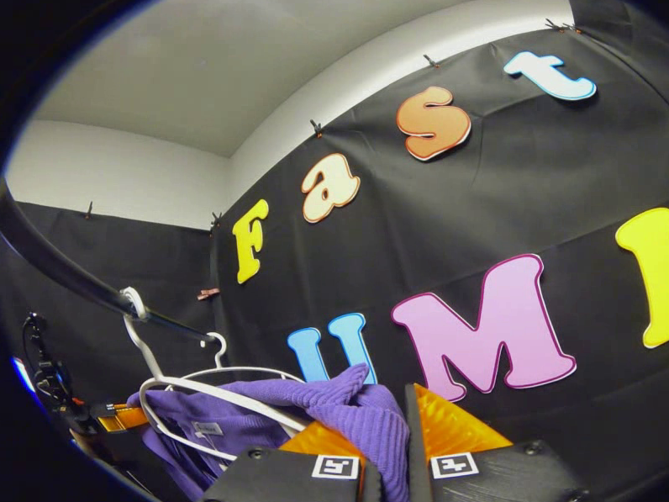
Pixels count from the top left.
- What's the as-the-crow-flies distance from the spot at (399, 61) to the spot at (250, 165) (millimeters)? No need to be exact.
- Around 1272 mm.
- Which one's nearer, the spot at (250, 165) or the spot at (242, 272)?
- The spot at (242, 272).
- Tell which is farther away: the spot at (582, 248) or the spot at (177, 238).
- The spot at (177, 238).
- How far does the spot at (399, 61) lie from the point of view of this shot (millimeters)? No need to be exact.
- Around 1080 mm.
